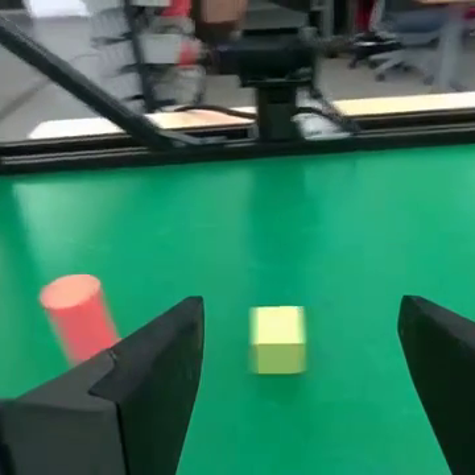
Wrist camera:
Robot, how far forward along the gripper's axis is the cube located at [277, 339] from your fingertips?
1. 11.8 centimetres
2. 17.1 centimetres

1

